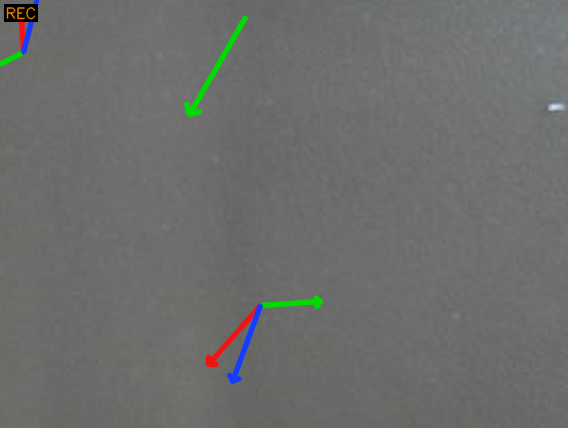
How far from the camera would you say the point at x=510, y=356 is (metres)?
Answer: 0.153
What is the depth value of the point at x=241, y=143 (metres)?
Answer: 0.170
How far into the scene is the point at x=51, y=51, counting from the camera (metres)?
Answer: 0.182
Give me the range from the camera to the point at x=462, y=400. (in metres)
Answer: 0.154
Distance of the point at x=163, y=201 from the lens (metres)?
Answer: 0.172
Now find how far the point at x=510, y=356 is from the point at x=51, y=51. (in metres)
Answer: 0.101
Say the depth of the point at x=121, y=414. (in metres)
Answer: 0.168
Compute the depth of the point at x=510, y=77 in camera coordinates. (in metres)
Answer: 0.160
